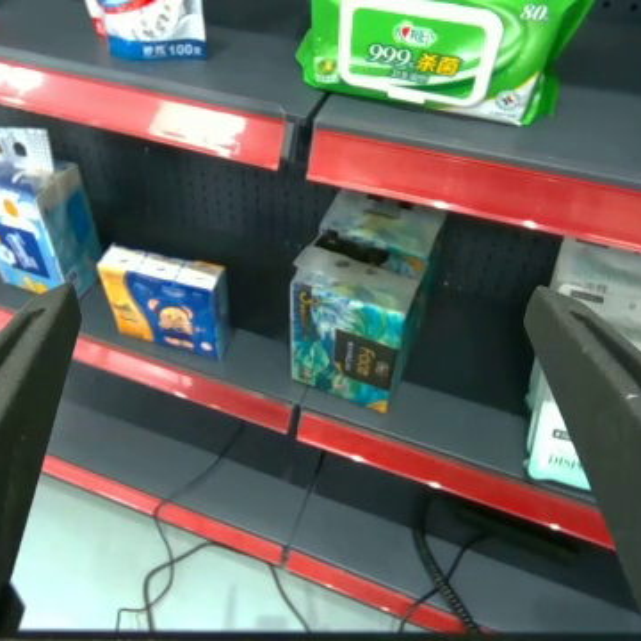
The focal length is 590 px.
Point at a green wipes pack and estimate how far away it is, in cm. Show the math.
Pixel: (451, 56)
Edge pixels: (300, 62), (552, 62)
Span in pixels = 552 - 300 = 252 px
Actual span: about 19.2 cm
Distance = focal length * actual span / span in pixels = 590 * 19.2 / 252 = 45.0 cm
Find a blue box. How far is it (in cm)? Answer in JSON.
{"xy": [27, 205], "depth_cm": 72.6}
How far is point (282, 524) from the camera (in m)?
0.979
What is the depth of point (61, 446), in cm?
106.3
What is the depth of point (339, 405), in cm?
73.3
